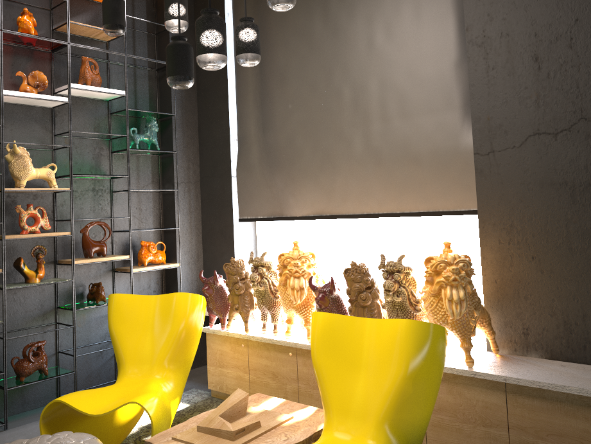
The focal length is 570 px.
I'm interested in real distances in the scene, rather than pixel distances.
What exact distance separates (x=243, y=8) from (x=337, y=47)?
1.14m

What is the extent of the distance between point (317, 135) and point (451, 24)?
50.6 inches

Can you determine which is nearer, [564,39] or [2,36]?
[564,39]

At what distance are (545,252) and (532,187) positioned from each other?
35 cm

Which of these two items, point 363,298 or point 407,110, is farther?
point 407,110

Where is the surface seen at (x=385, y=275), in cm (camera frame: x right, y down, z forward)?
(51, 30, 326)

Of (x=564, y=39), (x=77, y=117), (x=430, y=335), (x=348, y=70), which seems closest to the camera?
(x=430, y=335)

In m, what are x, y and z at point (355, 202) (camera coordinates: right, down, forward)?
(0.44, -0.15, 4.17)

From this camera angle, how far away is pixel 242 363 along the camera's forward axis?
413 cm

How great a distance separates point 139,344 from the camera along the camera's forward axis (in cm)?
367

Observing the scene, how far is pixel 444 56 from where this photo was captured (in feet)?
12.0

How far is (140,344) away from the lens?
3668 mm

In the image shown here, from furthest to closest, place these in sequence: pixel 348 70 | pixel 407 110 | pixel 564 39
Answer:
pixel 348 70 > pixel 407 110 > pixel 564 39

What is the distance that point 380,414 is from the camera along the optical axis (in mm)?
2481

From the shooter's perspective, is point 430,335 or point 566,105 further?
point 566,105

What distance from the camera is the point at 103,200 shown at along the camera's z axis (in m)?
4.76

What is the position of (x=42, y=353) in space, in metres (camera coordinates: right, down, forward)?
(-1.83, 0.94, 4.18)

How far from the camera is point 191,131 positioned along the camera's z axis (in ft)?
17.2

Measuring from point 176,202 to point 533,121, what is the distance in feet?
10.3

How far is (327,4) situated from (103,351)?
131 inches

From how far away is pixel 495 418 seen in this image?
2.94 meters

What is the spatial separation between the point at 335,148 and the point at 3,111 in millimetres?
2376

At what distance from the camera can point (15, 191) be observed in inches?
155
